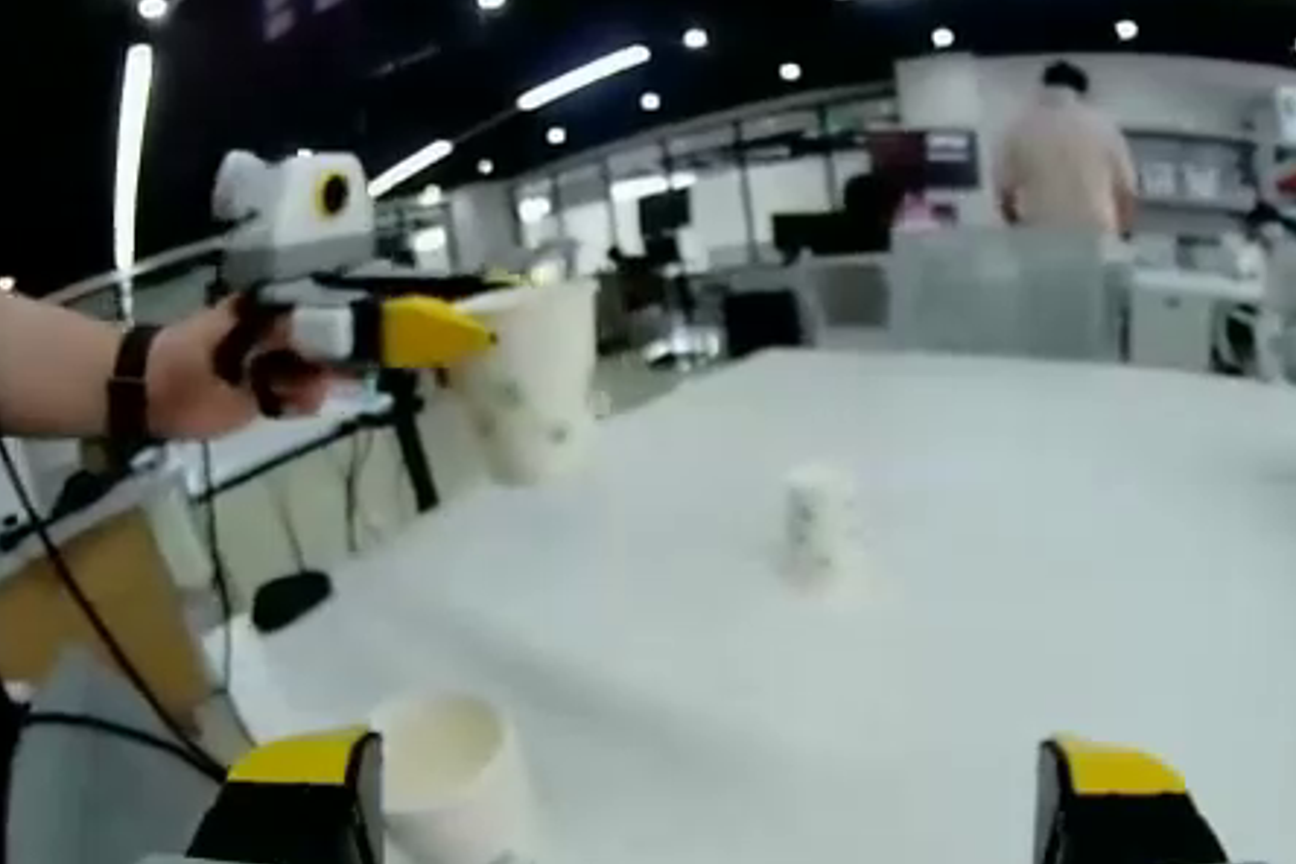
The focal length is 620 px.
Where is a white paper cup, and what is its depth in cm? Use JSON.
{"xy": [526, 389], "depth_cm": 24.5}
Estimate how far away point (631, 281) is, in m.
5.306
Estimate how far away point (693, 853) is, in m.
0.253
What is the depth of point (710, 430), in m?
0.867
